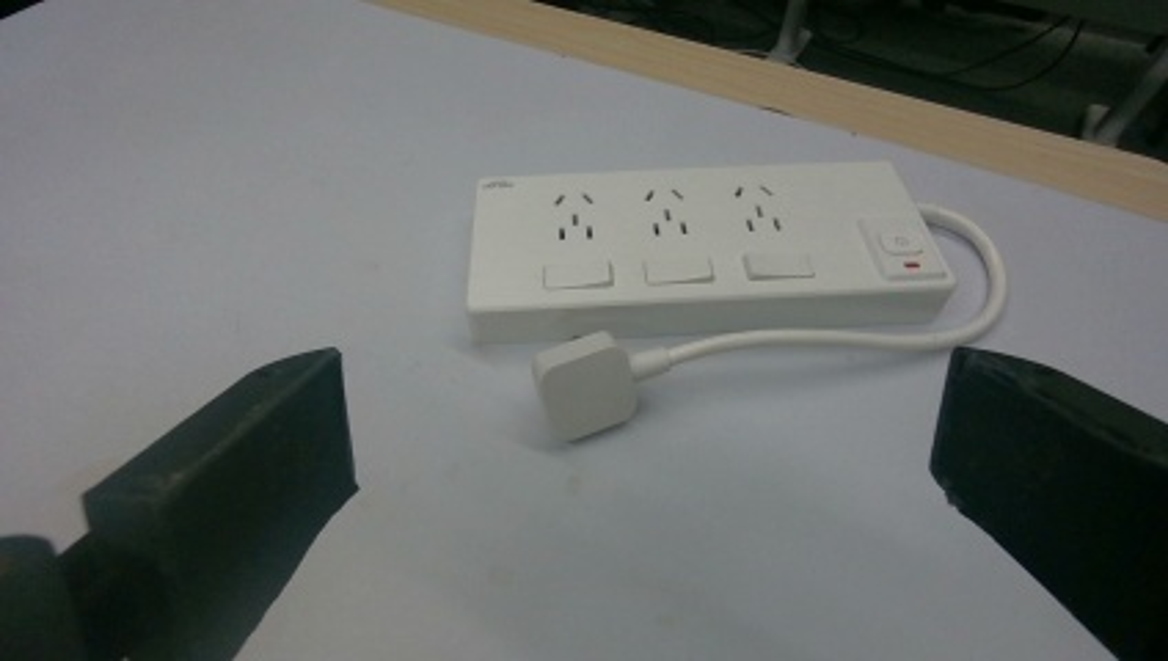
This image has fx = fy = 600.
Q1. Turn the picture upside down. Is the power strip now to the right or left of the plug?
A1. left

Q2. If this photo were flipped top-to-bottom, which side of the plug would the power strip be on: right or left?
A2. right

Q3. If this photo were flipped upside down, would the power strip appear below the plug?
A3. yes

